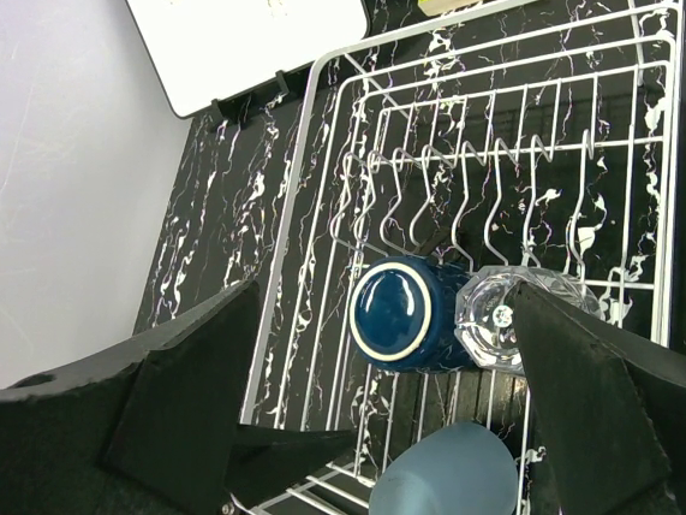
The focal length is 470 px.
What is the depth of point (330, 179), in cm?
56.8
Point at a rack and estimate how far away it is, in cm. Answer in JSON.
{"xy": [525, 146], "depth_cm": 42.5}
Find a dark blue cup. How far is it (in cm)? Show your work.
Position in the image: (403, 299)
Edges: (410, 256), (410, 371)
Size in pixels = 371 - 256 = 115 px
Real size ~ 7.9 cm
Distance = focal length * real size / size in pixels = 470 * 7.9 / 115 = 32.3 cm
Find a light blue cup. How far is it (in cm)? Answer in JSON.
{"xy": [459, 473], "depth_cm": 30.9}
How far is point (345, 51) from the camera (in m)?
0.431
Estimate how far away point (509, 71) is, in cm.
45.5
